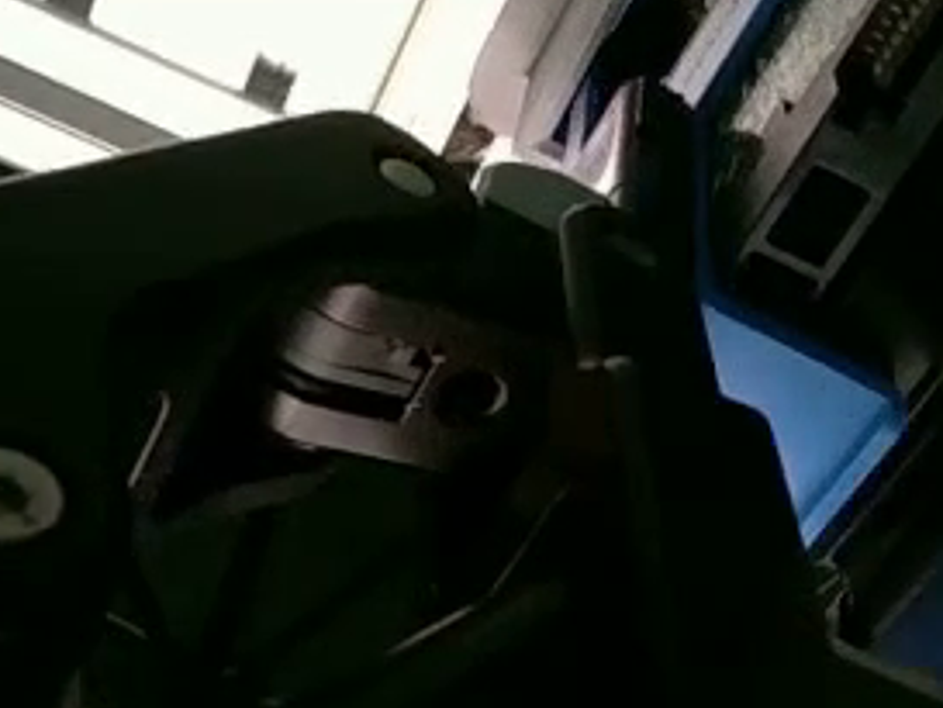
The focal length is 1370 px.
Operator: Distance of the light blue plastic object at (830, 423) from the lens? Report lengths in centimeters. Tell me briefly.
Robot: Roughly 12.4 centimetres from the viewpoint.
